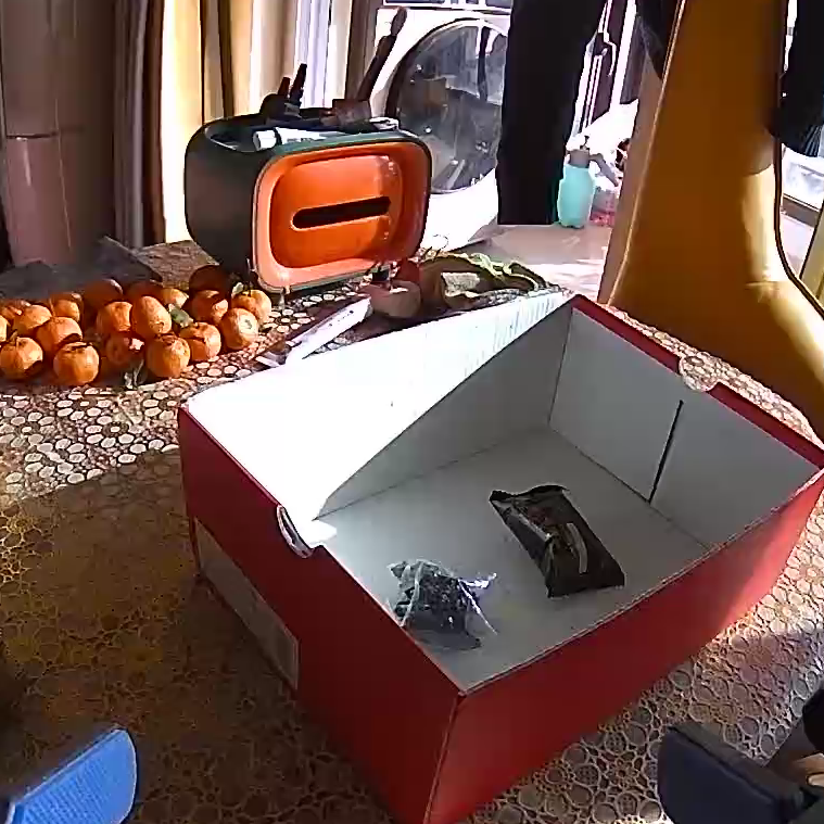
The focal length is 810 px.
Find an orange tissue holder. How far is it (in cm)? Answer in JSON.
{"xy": [331, 215], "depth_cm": 66.4}
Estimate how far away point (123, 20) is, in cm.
128.3
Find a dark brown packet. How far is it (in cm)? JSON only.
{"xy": [556, 541], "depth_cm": 44.5}
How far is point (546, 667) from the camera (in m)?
0.285
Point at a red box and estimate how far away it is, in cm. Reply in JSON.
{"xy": [385, 682], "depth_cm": 29.9}
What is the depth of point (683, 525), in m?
0.505
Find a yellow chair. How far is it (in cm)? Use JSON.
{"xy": [733, 193], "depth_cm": 76.4}
